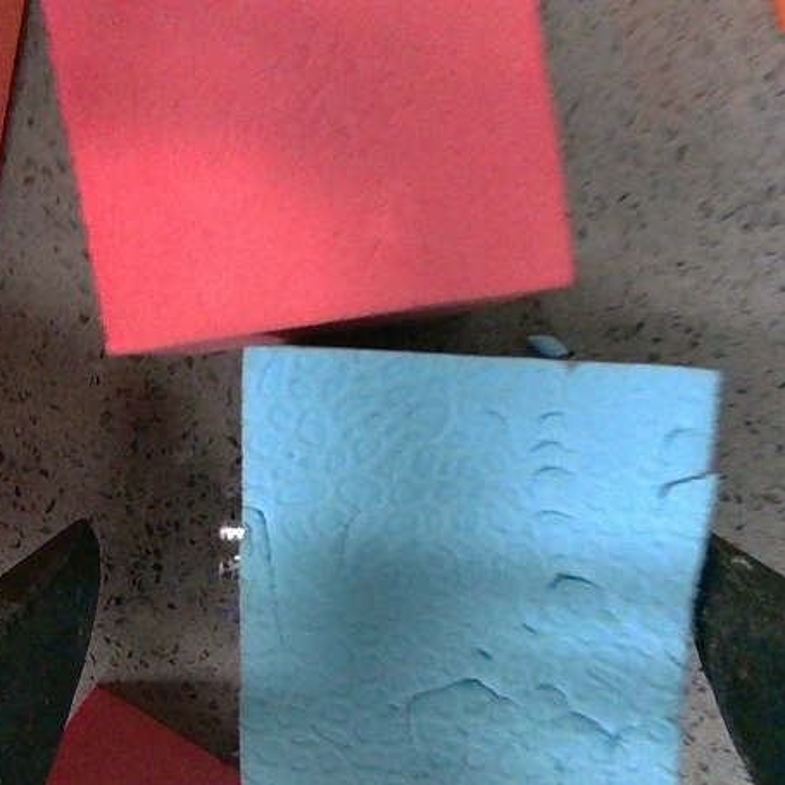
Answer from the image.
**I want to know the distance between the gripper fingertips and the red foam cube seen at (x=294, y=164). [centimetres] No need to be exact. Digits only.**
5

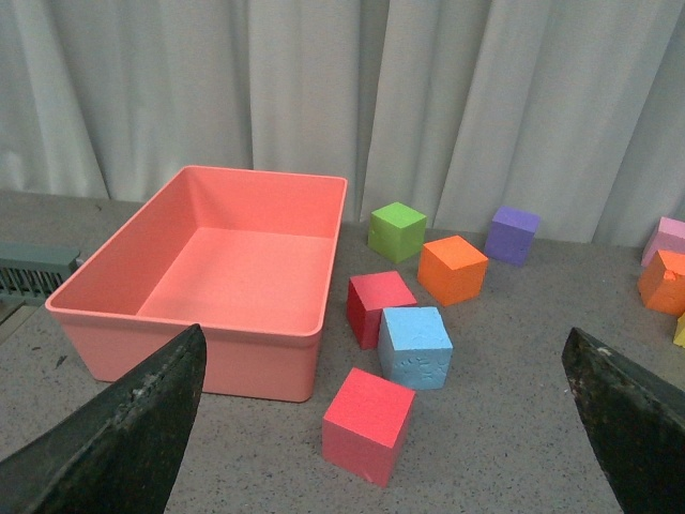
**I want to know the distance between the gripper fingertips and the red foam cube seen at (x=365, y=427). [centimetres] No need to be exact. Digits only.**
25

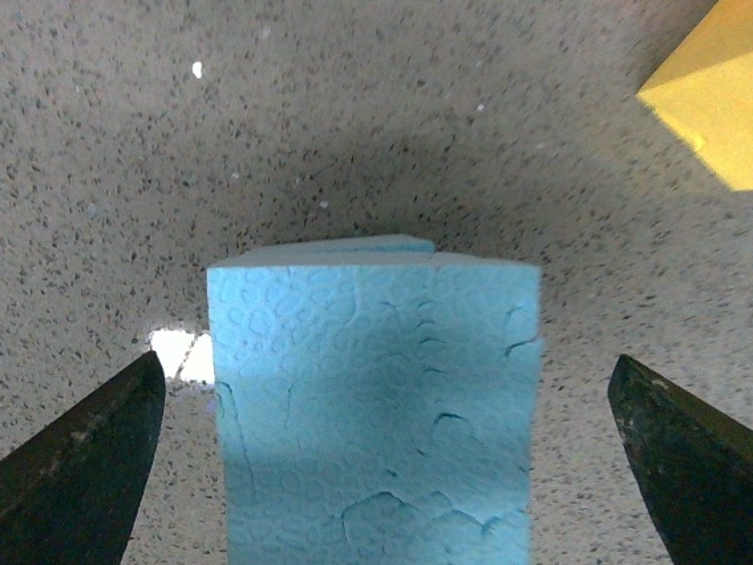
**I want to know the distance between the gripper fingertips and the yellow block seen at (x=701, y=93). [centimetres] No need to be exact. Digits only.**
17

